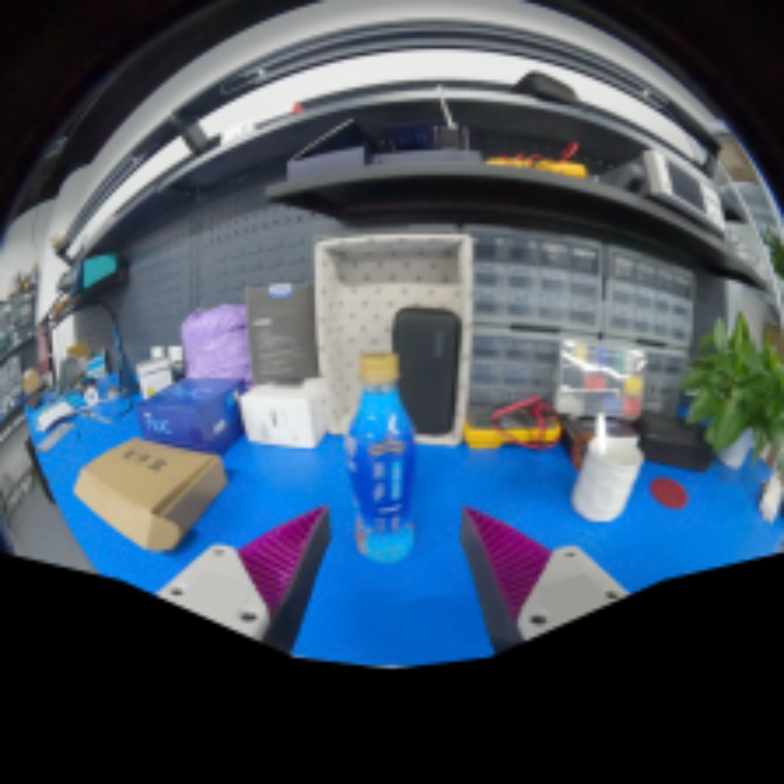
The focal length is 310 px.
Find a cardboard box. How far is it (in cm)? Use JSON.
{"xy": [148, 491], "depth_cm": 27.2}
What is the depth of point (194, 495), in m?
0.325
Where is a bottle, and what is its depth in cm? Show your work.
Location: (383, 474)
Edge pixels: (348, 458), (414, 458)
Size in pixels = 414 - 348 = 66 px
Actual size ~ 5.7 cm
Depth = focal length * actual size / size in pixels = 310 * 5.7 / 66 = 26.8 cm
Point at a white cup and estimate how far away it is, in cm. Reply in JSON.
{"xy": [607, 474], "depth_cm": 28.4}
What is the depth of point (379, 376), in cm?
24.3
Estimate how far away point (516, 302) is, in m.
0.508
